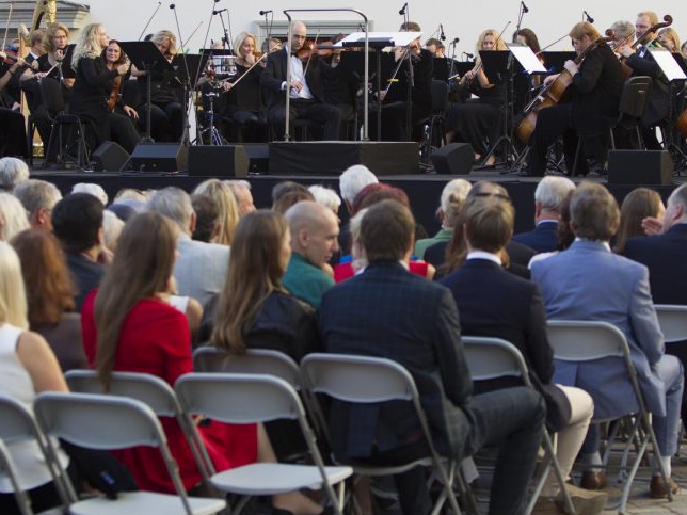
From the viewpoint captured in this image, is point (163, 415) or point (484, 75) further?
point (484, 75)

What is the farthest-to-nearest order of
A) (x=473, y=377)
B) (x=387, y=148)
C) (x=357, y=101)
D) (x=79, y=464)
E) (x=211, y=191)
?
(x=357, y=101)
(x=387, y=148)
(x=211, y=191)
(x=473, y=377)
(x=79, y=464)

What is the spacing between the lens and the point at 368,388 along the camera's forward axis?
28.2 ft

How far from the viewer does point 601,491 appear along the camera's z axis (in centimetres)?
1121

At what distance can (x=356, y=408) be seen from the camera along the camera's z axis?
28.7ft

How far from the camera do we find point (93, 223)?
10002mm

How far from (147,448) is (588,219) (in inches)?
105

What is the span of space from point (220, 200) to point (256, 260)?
2.97 metres

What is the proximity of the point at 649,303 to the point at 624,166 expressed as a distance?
10.0 metres

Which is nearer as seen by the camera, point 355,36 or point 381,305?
point 381,305

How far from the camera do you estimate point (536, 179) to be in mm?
22164

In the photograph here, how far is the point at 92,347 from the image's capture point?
8.85m

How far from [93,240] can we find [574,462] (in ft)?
8.32

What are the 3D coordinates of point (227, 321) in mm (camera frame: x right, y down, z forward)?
(-361, 200, 8979)

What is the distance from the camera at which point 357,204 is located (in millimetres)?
12546

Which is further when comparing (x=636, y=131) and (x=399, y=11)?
(x=399, y=11)

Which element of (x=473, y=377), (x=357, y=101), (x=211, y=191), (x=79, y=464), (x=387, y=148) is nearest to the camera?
(x=79, y=464)

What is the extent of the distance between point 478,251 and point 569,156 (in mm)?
14508

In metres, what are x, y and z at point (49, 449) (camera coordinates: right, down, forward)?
(-0.78, 0.51, 7.62)

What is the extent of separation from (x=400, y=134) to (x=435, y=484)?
17.4m

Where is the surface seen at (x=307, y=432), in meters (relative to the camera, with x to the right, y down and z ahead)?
(-0.10, 0.49, 8.13)

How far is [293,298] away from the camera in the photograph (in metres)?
9.21

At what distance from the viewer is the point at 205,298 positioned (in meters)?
10.7
